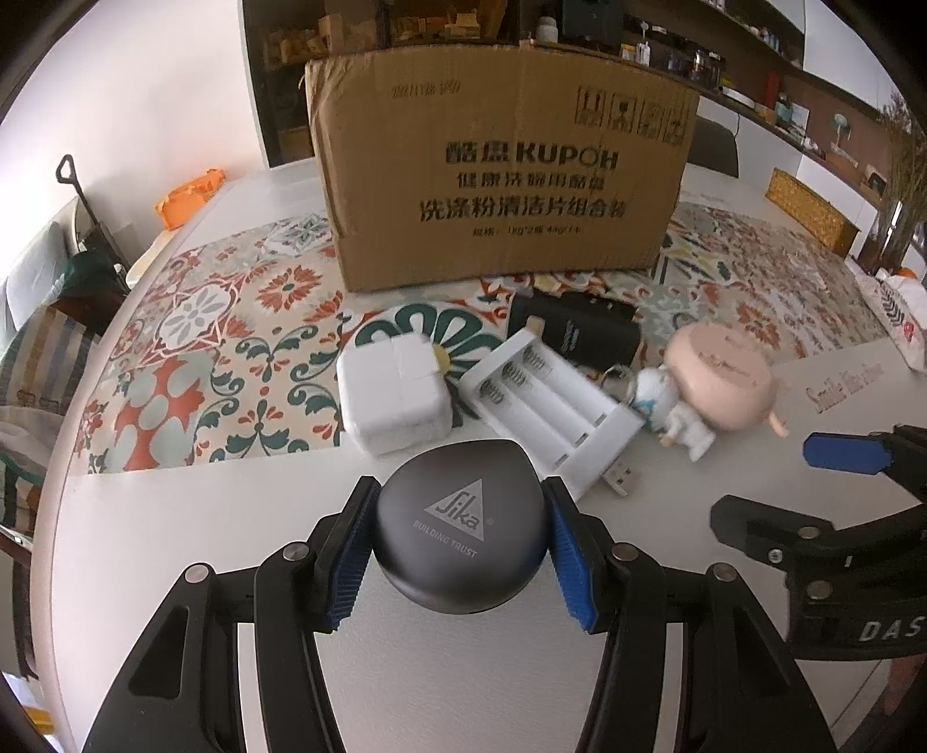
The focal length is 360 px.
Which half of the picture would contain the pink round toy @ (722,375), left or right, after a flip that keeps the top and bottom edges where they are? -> left
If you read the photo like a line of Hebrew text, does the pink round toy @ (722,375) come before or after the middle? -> before
